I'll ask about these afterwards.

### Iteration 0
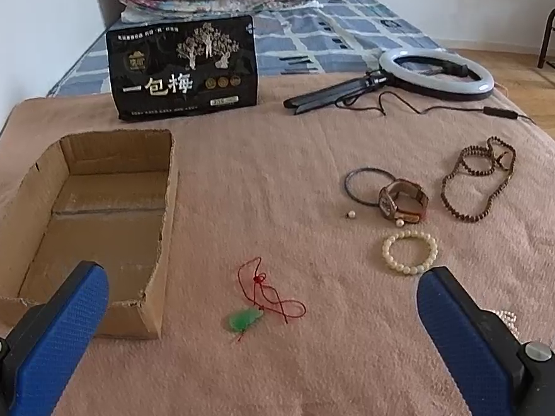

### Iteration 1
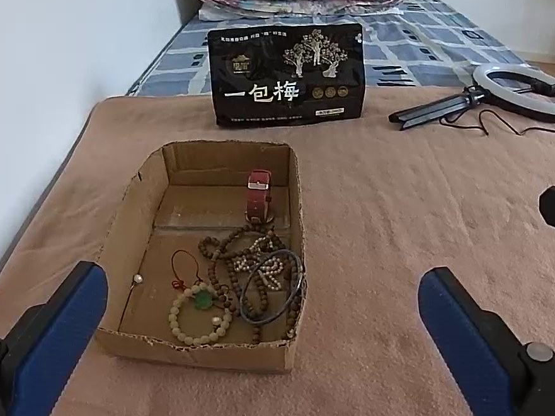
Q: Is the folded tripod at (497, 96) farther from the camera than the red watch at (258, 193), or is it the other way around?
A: Comparing how far the folded tripod at (497, 96) and the red watch at (258, 193) are from the camera, the farther is the folded tripod.
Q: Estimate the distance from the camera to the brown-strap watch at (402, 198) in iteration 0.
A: The brown-strap watch at (402, 198) in iteration 0 sits 44.7 cm from the camera.
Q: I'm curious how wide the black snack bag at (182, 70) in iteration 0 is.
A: The estimated width of the black snack bag at (182, 70) in iteration 0 is 15.6 cm.
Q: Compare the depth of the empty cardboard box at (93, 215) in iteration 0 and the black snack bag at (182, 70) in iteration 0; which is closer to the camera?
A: Weighing the empty cardboard box at (93, 215) in iteration 0 against the black snack bag at (182, 70) in iteration 0 for camera distance, the nearer is the empty cardboard box.
